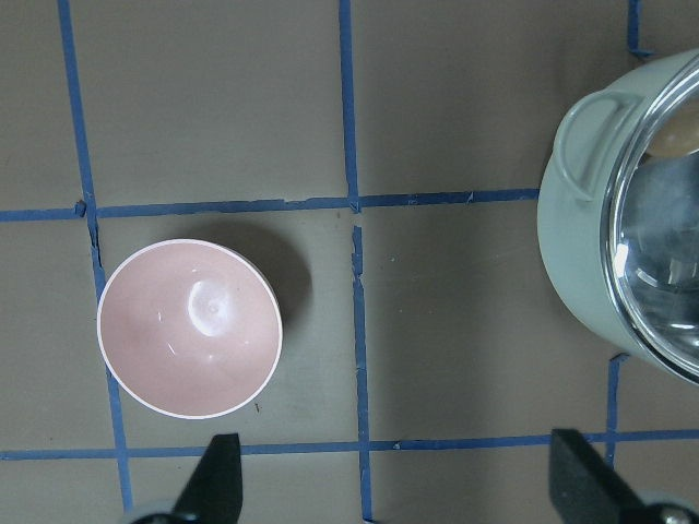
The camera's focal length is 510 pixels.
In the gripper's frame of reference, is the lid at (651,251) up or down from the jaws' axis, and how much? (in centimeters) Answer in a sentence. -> The gripper's vertical error to the lid at (651,251), expressed in its own frame, is 3.9 centimeters up.
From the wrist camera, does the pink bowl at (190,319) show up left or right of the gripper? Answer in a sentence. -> With respect to the fingers, the pink bowl at (190,319) is located on the left.
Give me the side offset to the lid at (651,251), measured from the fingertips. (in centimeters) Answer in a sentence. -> The left/right displacement of the lid at (651,251) relative to the tool tip is 22.9 centimeters to the right.
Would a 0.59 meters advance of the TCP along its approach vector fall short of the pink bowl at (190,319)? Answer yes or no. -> No
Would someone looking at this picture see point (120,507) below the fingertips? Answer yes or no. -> Yes.
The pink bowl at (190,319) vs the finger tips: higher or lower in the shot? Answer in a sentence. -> In the shot, the pink bowl at (190,319) appears higher than the finger tips.
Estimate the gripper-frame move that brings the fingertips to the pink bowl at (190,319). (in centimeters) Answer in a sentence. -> In the end effector's own frame, reaching the pink bowl at (190,319) takes a move of 16.2 centimeters to the left, 2.7 centimeters down and 29.8 centimeters forward.
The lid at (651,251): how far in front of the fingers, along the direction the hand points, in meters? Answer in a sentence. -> Depth-wise, along the approach, the lid at (651,251) lies in front of the fingers by 0.259 meters.
